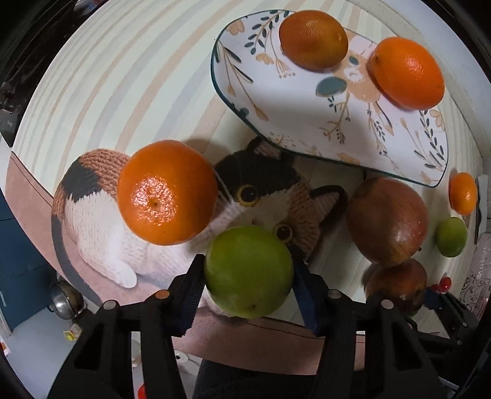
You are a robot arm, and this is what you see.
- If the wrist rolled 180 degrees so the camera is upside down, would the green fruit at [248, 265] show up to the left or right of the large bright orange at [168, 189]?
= left
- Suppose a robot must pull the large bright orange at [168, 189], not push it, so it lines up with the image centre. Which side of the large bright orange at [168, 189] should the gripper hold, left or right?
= right
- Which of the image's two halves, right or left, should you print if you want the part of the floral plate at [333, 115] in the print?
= right
